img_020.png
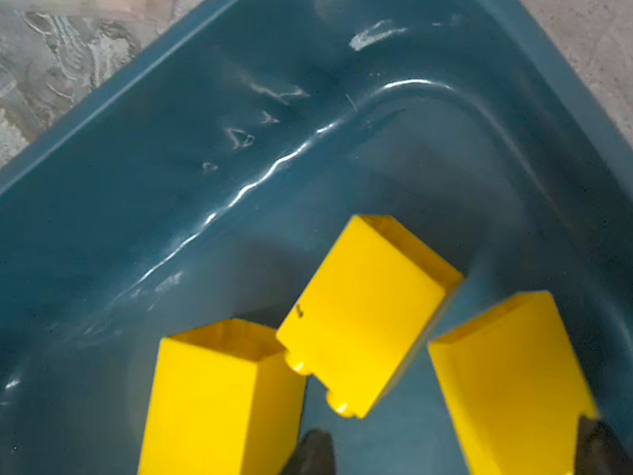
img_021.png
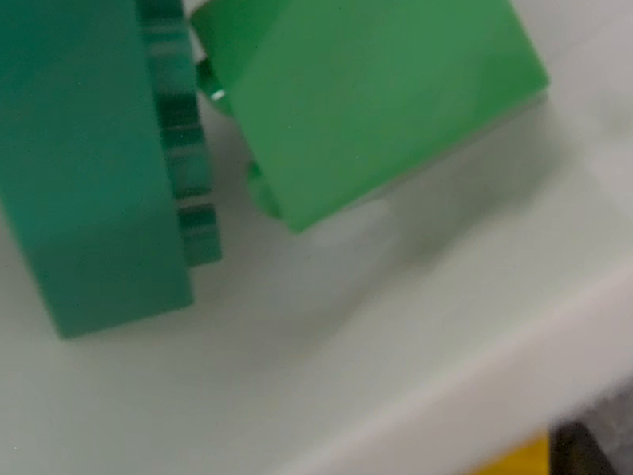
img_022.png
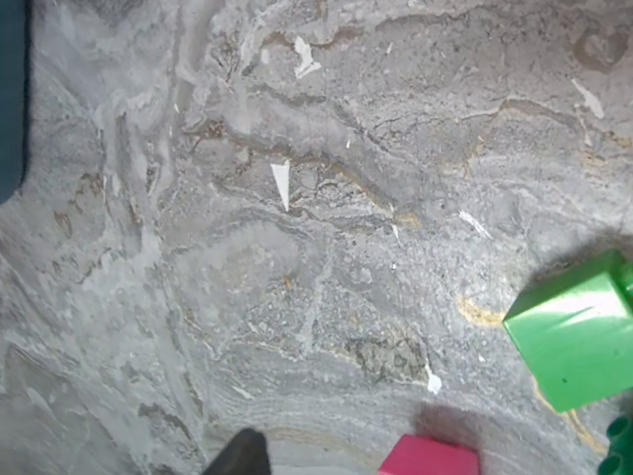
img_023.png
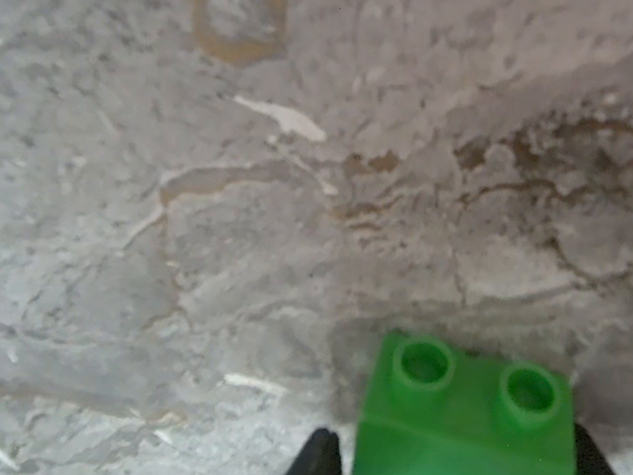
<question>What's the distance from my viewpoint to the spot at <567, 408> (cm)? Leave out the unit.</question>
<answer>7.8</answer>
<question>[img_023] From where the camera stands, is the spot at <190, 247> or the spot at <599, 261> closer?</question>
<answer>spot at <599, 261></answer>
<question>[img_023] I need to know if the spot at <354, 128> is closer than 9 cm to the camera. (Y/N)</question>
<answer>Y</answer>
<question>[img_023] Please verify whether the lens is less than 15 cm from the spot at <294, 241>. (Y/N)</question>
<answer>Y</answer>
